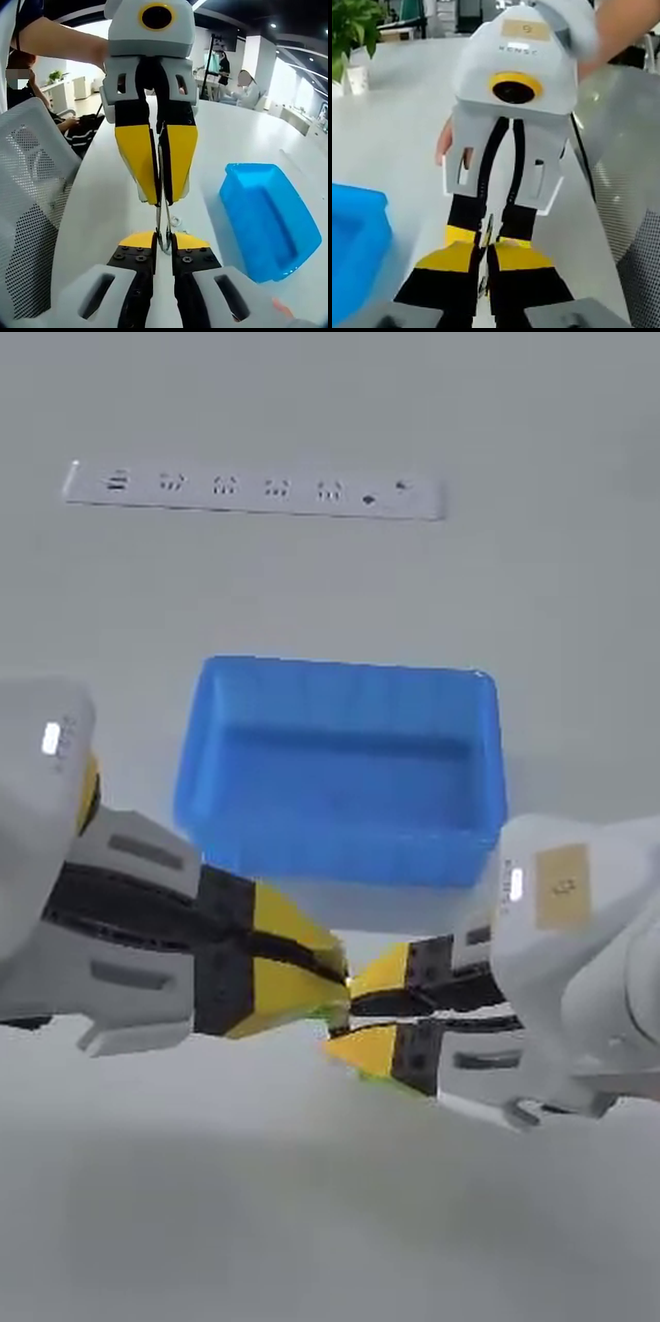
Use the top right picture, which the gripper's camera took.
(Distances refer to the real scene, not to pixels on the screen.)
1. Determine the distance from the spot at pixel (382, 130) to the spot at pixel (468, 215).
0.339 meters
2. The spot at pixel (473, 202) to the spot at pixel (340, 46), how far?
0.556 meters
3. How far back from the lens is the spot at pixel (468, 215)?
0.158 meters
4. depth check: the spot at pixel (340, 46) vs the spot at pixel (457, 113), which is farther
the spot at pixel (340, 46)
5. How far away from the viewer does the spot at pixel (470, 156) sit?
0.169 meters
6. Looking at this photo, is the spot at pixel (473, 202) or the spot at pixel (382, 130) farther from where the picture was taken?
the spot at pixel (382, 130)
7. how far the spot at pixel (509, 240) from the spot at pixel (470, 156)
0.063 meters
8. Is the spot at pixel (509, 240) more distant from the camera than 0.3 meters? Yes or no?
no
